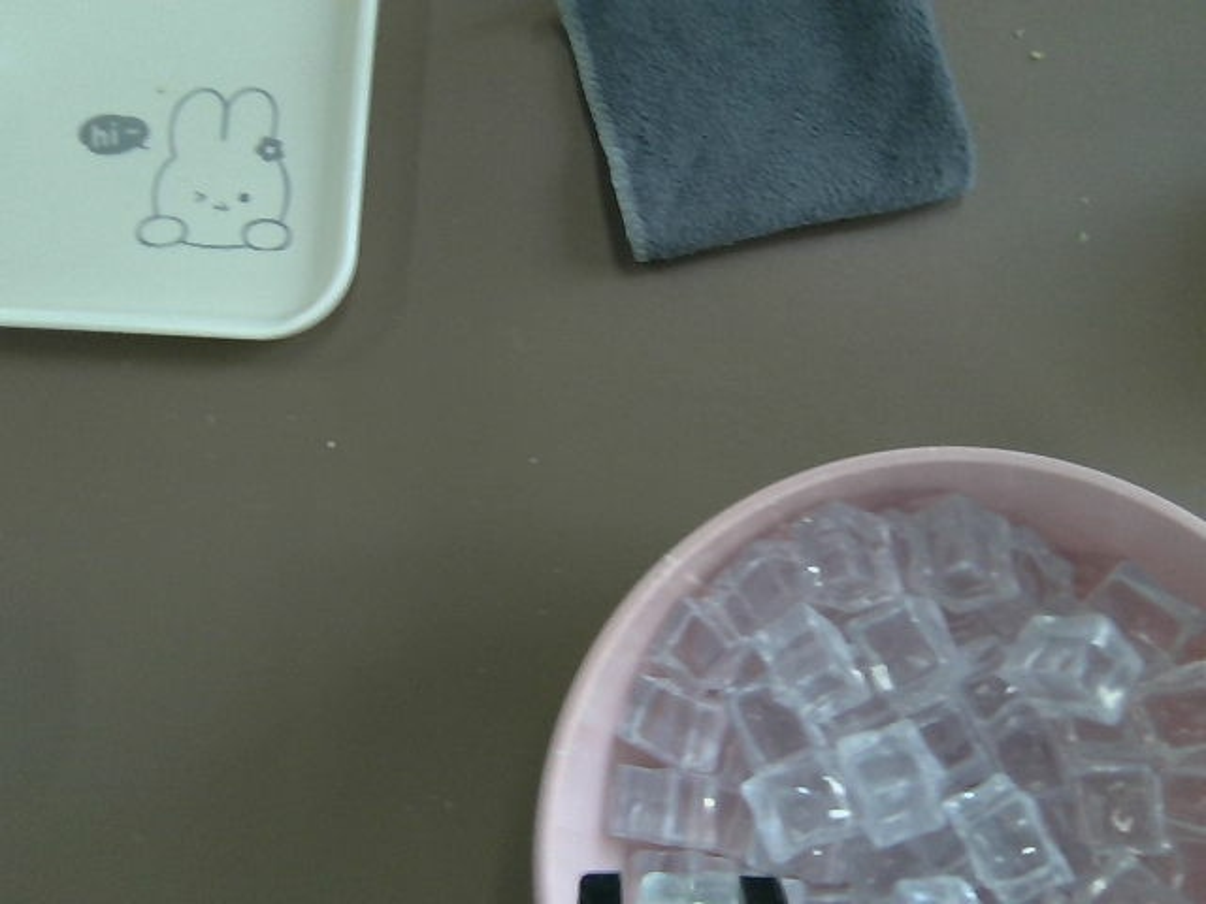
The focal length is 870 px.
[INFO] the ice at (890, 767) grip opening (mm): 26
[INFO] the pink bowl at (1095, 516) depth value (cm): 21
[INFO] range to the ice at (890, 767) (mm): 237
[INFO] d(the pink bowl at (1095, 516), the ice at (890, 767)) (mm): 85
